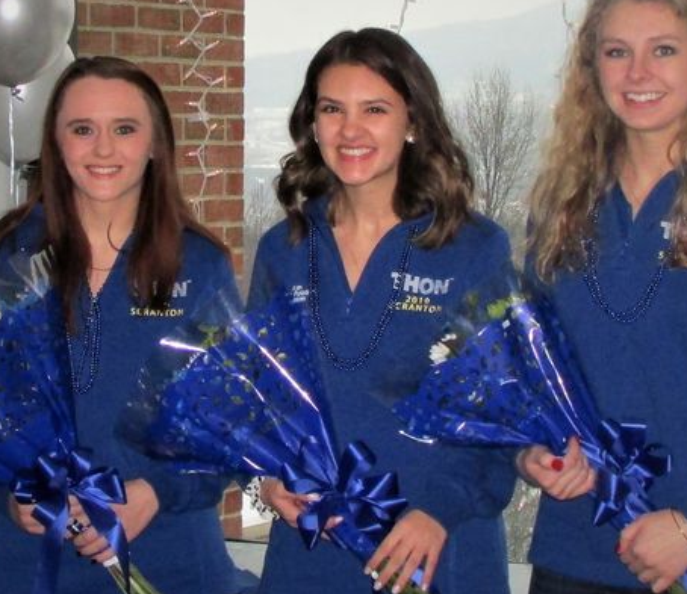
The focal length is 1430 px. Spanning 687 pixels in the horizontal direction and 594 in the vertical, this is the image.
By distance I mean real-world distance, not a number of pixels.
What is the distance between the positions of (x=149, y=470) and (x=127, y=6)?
2.34 m

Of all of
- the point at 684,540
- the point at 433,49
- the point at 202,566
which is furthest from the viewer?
the point at 433,49

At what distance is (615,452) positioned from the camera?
5.87ft

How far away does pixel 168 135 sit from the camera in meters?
2.21

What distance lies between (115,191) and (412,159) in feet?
1.46

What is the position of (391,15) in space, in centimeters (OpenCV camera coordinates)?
(12, -73, 371)

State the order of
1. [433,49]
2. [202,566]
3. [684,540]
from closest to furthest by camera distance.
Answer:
[684,540], [202,566], [433,49]

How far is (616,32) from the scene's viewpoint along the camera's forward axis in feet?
6.21

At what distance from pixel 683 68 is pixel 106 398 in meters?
0.93

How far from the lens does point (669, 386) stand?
1830 mm

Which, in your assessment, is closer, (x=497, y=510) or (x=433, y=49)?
(x=497, y=510)

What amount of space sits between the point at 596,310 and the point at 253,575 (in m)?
1.37

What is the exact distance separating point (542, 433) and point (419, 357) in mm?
220

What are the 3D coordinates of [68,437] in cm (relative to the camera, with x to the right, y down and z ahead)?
(-38, 20, 200)

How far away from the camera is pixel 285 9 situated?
3.90 meters

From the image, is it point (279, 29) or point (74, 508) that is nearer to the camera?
point (74, 508)

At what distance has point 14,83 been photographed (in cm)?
343

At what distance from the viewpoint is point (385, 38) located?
6.76 ft

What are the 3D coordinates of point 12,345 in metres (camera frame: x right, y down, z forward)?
(-0.46, 0.07, 2.00)

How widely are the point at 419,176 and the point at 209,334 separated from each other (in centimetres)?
40

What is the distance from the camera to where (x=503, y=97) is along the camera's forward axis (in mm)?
3559

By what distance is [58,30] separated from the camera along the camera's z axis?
338cm

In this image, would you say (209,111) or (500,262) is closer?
(500,262)
